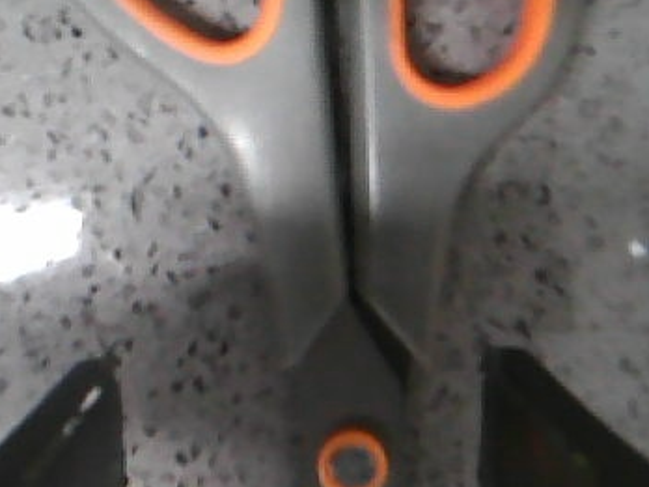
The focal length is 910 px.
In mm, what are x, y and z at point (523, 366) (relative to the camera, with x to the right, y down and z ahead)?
(24, 15, 111)

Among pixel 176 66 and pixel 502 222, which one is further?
pixel 502 222

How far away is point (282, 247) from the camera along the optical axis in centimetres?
13.3

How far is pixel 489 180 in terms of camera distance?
14.2cm

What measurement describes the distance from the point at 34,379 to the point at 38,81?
0.046 m

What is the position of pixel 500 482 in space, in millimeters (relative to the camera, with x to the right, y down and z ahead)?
(20, 27, 109)

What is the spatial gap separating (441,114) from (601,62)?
30 mm

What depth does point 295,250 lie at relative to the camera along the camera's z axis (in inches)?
5.25

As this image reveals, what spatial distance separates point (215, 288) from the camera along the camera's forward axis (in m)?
0.142

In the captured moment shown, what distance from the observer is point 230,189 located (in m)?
0.139

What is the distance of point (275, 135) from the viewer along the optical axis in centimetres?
12.7

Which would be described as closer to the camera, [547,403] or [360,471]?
[547,403]

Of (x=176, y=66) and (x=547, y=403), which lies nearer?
(x=547, y=403)

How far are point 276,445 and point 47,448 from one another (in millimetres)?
60

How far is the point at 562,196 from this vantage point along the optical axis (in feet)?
0.472

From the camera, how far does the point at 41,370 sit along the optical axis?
141 millimetres

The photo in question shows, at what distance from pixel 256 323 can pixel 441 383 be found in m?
0.031

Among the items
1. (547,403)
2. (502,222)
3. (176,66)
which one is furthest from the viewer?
(502,222)

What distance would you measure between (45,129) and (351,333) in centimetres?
5.5

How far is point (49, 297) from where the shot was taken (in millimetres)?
140

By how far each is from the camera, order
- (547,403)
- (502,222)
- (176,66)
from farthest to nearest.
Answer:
(502,222) > (176,66) > (547,403)

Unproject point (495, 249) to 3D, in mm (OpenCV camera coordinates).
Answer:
(27, 1, 144)
